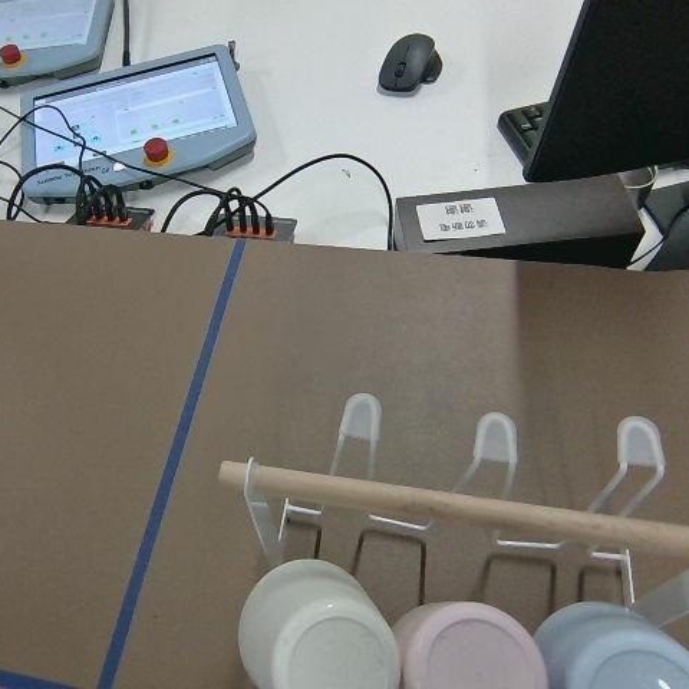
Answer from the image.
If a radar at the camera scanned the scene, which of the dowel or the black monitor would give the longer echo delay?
the black monitor
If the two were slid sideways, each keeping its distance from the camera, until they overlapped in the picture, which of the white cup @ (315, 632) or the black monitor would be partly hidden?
the black monitor
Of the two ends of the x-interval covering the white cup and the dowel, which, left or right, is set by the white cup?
left
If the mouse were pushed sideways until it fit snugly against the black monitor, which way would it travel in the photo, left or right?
right
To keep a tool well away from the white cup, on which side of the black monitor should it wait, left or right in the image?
right
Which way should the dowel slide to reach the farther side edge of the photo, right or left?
left
